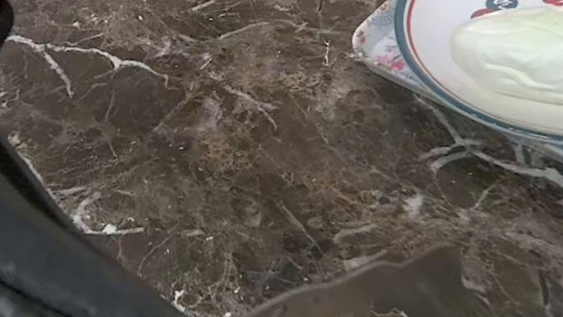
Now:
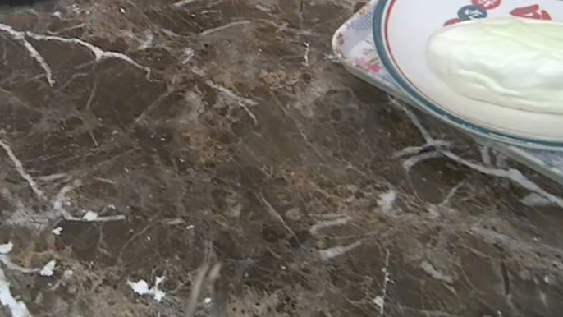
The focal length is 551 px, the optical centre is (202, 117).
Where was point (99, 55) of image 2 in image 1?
[117, 64]
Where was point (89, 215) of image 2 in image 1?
[108, 228]
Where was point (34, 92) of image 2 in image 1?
[54, 104]
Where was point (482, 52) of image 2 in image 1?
[511, 45]
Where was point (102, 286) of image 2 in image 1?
hidden
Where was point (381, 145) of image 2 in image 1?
[406, 147]
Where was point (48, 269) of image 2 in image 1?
hidden
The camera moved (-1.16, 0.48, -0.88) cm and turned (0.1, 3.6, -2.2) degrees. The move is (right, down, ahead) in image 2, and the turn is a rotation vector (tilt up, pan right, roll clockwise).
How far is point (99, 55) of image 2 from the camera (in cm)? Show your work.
Same point in image 1: (117, 64)
Lens distortion: small
With the camera's turn undone = (117, 64) rotated by (-0.1, -3.6, 2.2) degrees = (83, 60)
Disparity in x = 83 − 99 = -16 px
Pixels from centre = 83 − 202 = -119 px
Depth = (focal length × move right − pixels from centre × move ahead) ÷ disparity = (551 × (-1.16) − (-119) × (-0.88)) ÷ (-16) = (-639.16 − 104.72) ÷ (-16) = -743.88 ÷ (-16) = 46.5 cm
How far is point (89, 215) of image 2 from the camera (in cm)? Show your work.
Same point in image 1: (108, 228)
Lens distortion: small, but non-square pixels can throw off triangulation
Depth ≈ 35.6 cm
